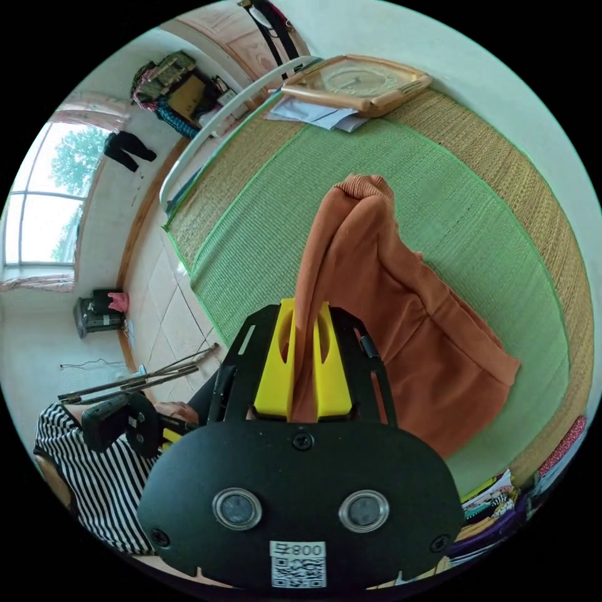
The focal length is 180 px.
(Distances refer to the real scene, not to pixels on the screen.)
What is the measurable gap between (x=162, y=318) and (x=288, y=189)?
6.077 feet

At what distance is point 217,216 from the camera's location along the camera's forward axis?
431 mm

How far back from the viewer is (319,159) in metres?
0.33

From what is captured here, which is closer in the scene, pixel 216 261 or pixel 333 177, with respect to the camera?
pixel 333 177

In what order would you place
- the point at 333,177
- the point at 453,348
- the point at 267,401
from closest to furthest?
the point at 267,401, the point at 453,348, the point at 333,177

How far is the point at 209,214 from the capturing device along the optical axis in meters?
0.45

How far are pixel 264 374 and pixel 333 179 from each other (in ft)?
1.31

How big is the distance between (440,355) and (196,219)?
2.351 ft

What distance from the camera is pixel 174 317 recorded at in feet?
4.57

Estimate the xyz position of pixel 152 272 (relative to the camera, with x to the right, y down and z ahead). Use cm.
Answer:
(-178.9, -39.3, 160.4)

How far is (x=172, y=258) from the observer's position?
4.715 feet

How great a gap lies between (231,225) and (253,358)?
1.443ft

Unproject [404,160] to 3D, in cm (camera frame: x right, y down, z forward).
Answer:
(21.4, -30.4, 25.6)

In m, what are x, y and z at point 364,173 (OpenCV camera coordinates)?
(0.124, -0.269, 0.286)

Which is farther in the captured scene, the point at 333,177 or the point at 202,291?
the point at 202,291

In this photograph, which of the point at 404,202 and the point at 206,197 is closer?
the point at 404,202

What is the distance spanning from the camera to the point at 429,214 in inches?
9.98

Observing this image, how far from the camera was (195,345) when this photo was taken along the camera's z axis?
1.27 m

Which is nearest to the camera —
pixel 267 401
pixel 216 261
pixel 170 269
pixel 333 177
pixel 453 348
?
pixel 267 401

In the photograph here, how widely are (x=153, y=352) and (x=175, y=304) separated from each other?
0.83 metres

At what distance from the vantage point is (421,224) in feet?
0.86

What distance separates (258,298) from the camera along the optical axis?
0.39m

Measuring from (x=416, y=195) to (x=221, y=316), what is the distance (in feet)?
1.70
